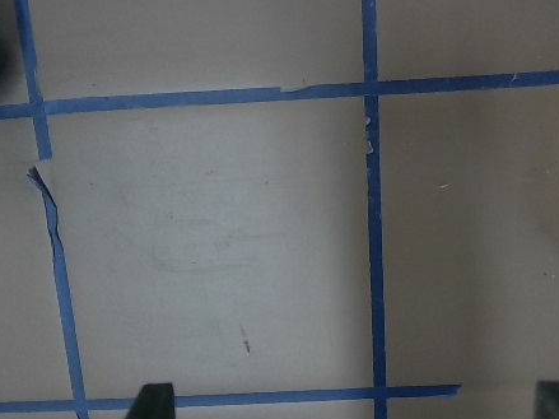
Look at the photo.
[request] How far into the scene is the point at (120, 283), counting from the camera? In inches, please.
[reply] Around 18.2 inches.
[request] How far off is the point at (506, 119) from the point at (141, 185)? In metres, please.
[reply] Around 0.270 metres.
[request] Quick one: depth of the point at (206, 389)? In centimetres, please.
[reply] 48.0 centimetres.
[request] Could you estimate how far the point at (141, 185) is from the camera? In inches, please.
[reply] It's 17.4 inches away.
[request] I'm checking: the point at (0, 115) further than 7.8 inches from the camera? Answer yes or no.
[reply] yes
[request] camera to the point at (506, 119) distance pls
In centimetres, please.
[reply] Around 41.5 centimetres.
